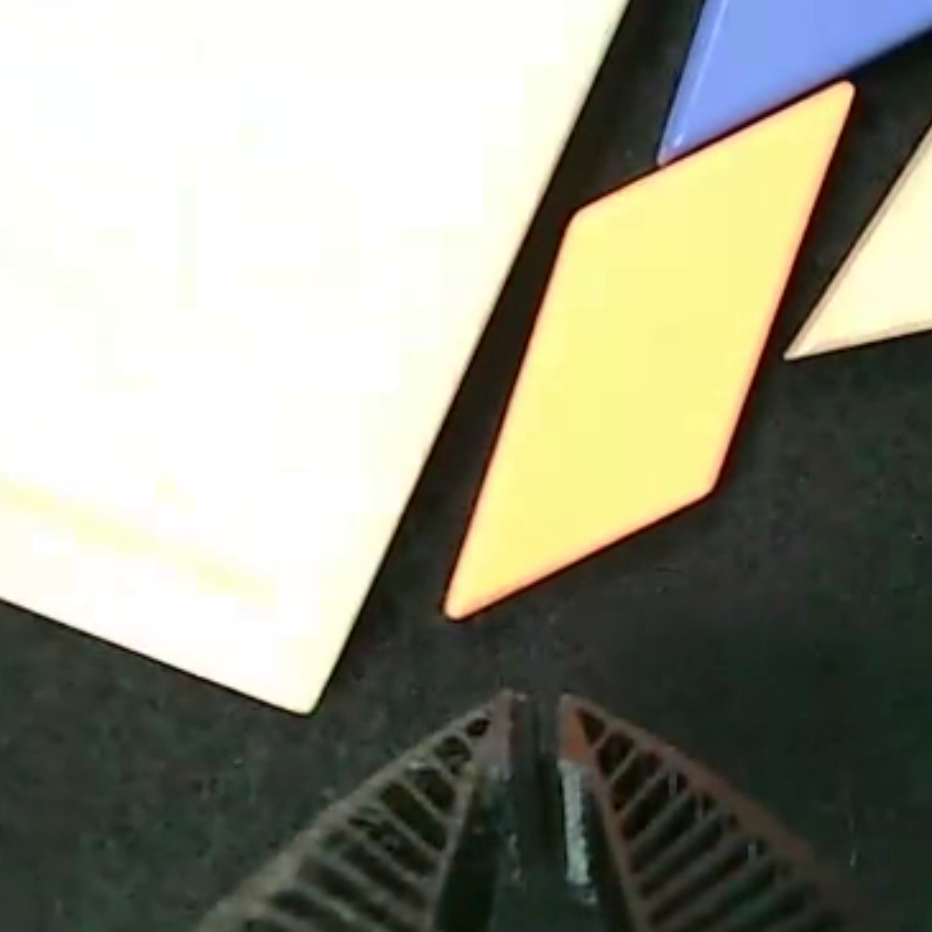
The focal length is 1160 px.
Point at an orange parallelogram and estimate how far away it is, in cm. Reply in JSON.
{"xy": [672, 264], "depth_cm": 13.7}
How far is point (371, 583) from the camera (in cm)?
14.3
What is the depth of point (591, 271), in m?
0.14
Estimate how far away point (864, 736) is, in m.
0.15
